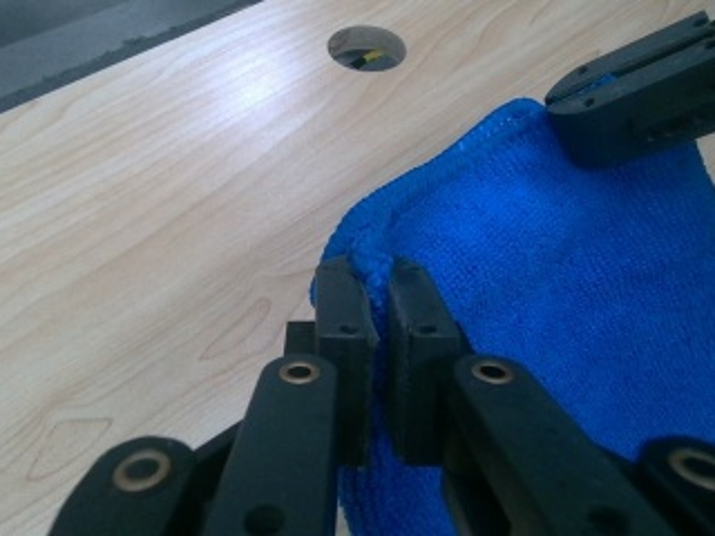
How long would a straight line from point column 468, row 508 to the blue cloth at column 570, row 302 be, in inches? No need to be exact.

About 4in apart.

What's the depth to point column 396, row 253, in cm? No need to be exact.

The depth is 11cm.

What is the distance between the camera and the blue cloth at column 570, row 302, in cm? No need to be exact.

I'd say 14cm.

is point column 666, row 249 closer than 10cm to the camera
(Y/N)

N

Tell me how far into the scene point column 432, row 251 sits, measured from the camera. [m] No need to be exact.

0.12m.

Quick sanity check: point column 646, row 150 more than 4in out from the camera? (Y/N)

Y

